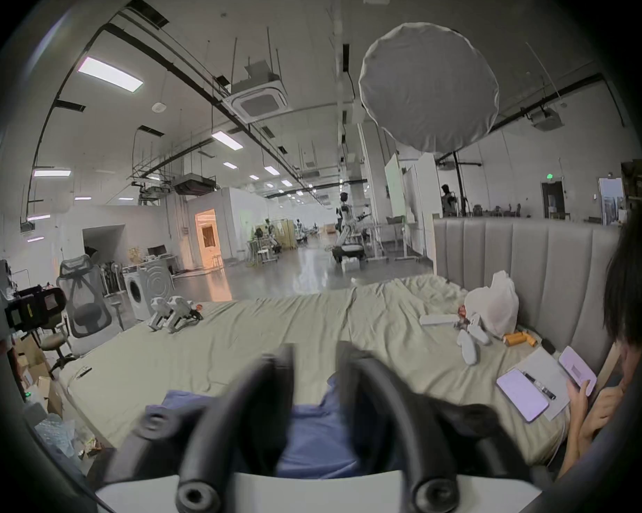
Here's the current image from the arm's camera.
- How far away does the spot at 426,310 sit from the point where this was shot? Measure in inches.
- ~28.5in
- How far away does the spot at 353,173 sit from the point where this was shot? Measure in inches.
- ~277.9in
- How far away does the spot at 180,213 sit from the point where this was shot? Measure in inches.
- ~253.6in
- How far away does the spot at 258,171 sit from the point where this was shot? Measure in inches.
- ~298.3in
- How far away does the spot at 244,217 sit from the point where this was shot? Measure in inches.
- ~290.6in
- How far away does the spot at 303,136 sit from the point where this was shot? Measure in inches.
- ~282.5in
